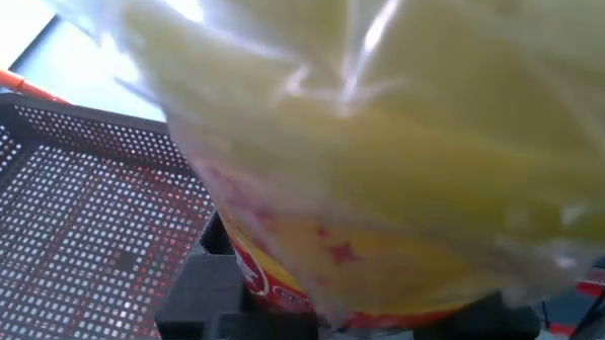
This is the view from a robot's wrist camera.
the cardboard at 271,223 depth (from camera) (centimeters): not in frame
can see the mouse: no
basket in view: yes
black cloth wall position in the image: no black cloth wall visible
